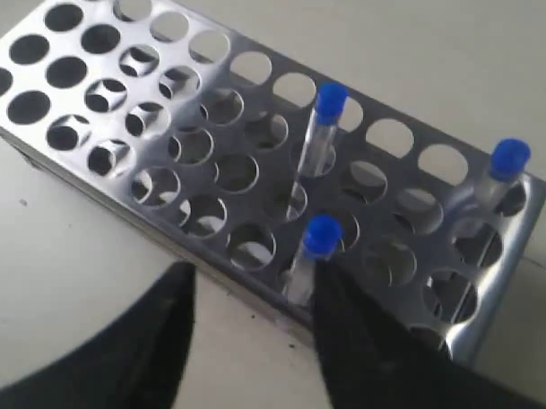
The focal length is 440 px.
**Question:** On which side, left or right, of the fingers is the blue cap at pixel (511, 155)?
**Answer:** Right

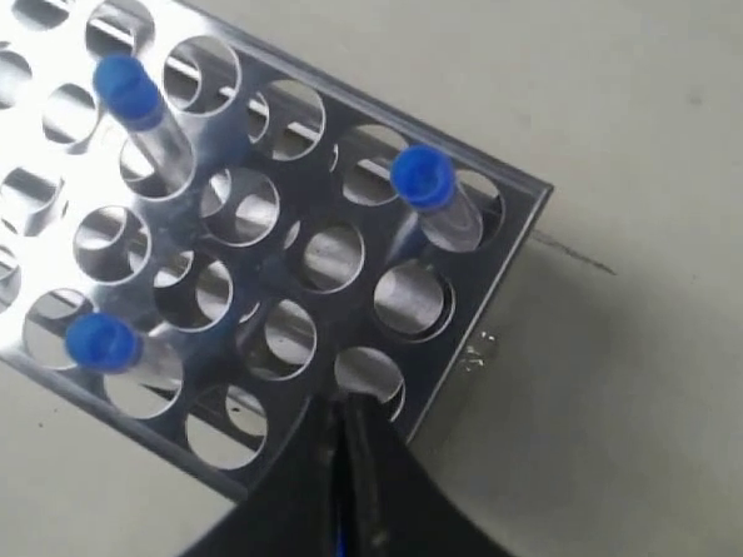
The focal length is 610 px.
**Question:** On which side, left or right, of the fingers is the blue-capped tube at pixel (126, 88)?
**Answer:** Left

